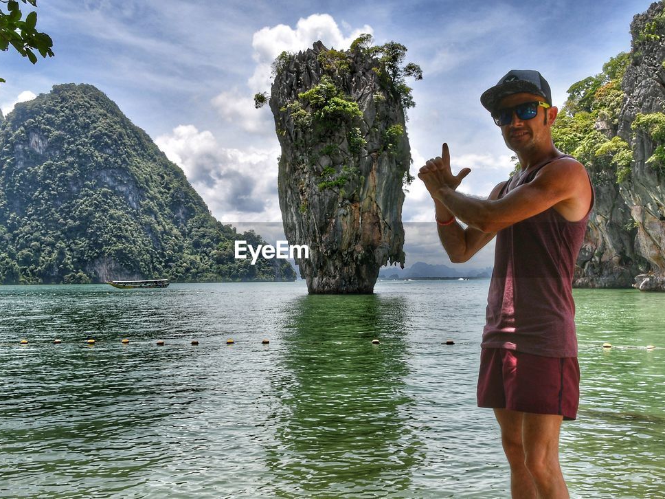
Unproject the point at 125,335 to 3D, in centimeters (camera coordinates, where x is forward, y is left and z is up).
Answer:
(2037, 703, -293)

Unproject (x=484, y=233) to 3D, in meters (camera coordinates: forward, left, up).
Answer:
(2.84, -0.73, 0.08)

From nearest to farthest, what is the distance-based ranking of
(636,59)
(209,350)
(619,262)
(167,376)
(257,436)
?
(257,436), (167,376), (209,350), (636,59), (619,262)

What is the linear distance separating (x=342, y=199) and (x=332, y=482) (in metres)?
46.9

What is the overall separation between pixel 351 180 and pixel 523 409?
49.6 m

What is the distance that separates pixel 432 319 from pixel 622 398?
57.0 feet

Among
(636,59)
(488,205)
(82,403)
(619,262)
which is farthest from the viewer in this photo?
(619,262)

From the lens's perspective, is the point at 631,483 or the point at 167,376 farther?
the point at 167,376

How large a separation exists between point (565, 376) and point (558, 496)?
0.53m

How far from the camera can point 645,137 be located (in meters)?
48.8

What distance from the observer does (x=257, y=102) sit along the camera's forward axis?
5746 cm

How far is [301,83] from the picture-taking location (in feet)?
181

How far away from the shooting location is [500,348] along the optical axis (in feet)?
8.39

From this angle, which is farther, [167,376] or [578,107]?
[578,107]

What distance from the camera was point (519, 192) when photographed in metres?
2.34

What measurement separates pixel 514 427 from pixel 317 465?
345 cm

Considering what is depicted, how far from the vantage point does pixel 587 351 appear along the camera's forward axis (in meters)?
14.1

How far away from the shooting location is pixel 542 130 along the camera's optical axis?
2.61 metres

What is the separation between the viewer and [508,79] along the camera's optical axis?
8.63 feet

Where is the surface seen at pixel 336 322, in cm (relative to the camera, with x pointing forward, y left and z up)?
(2361, -16, -291)

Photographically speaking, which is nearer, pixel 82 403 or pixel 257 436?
pixel 257 436

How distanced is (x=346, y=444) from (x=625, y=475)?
2699mm

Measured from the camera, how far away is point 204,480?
17.4 ft
